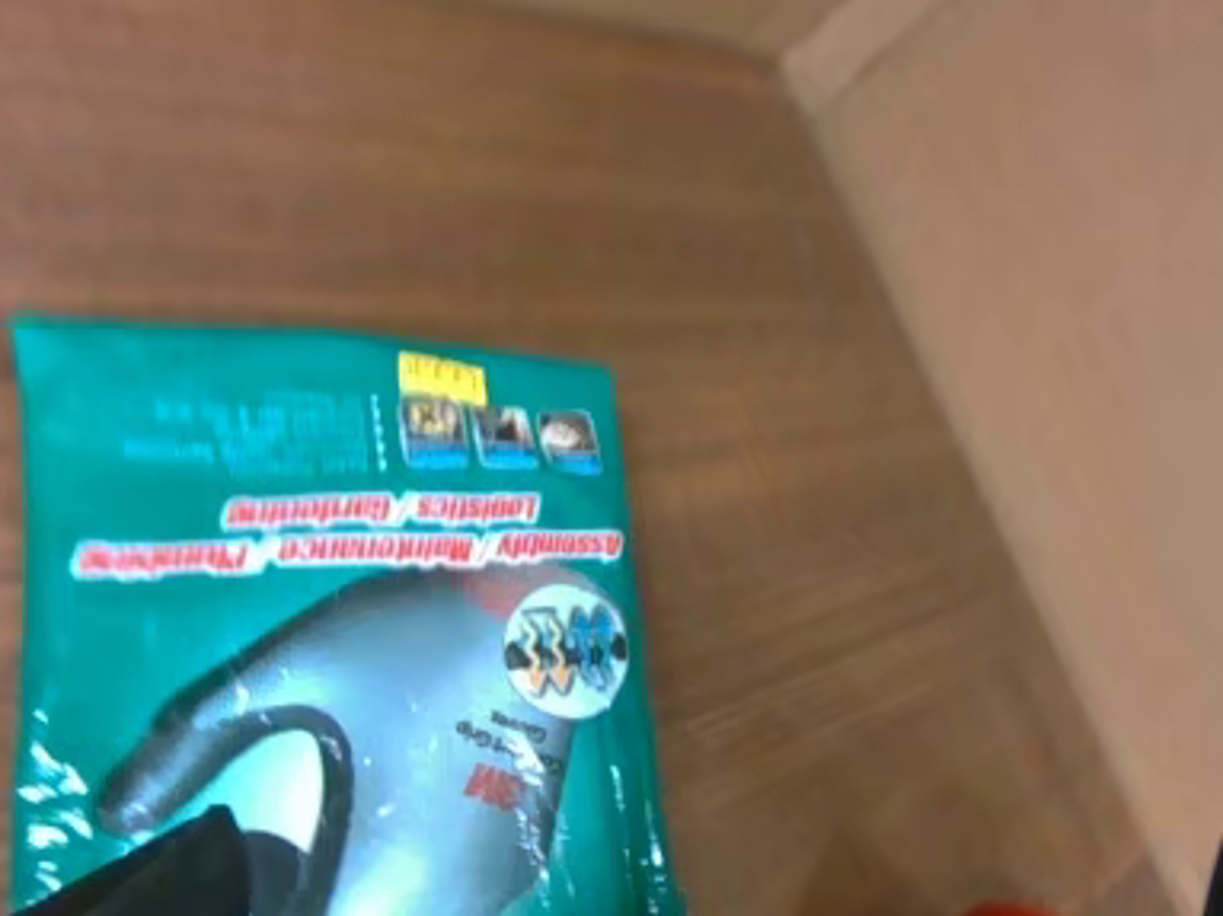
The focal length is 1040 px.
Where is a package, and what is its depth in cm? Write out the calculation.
Position in the image: (336, 639)
Edges: (23, 694), (646, 694)
Span in the image = 646 - 23 = 623 px
Physical span: about 13.7 cm
Distance from the camera = focal length * physical span / span in the image = 1040 * 13.7 / 623 = 22.9 cm
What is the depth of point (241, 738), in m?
0.215
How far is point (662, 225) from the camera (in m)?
0.405
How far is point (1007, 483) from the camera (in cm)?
46.6
